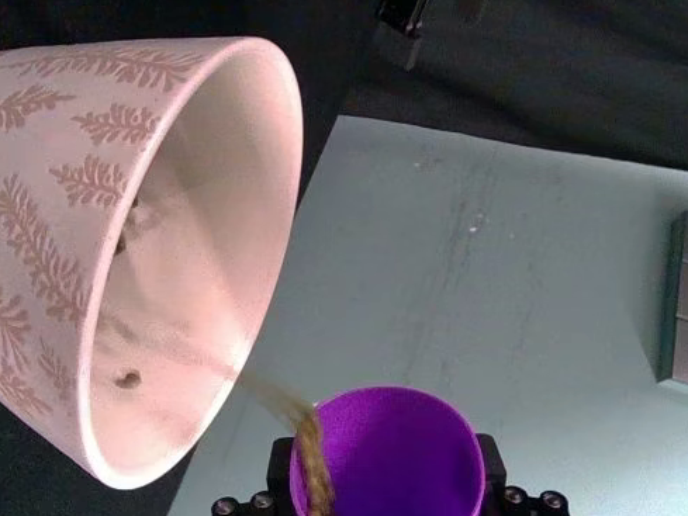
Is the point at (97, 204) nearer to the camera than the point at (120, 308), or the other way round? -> The point at (97, 204).
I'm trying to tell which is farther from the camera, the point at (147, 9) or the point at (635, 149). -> The point at (635, 149).
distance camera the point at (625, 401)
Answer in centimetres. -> 73.2 cm.
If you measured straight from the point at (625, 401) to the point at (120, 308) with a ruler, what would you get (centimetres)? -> 71.4 cm.
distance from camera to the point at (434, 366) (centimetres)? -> 75.5 cm.
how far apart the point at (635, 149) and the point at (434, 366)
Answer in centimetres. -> 43.3 cm.
